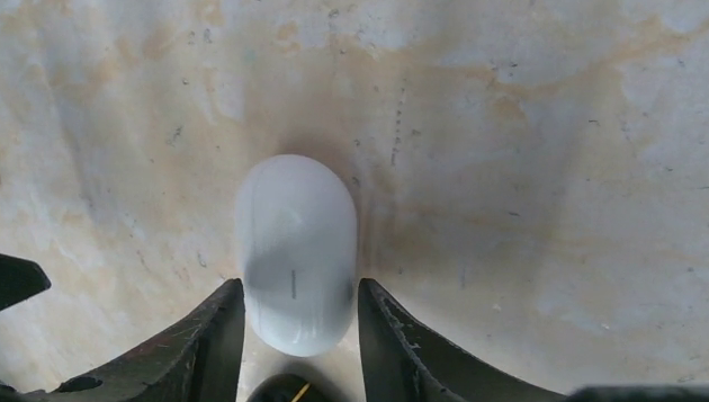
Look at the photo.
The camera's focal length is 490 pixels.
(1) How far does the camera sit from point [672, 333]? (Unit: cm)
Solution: 12.1cm
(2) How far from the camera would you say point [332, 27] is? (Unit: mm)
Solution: 135mm
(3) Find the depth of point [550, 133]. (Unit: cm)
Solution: 11.9cm
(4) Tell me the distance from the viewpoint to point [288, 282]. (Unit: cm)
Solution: 14.0cm
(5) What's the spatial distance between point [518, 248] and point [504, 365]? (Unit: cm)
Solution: 3.9cm
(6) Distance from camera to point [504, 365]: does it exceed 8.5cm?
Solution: Yep
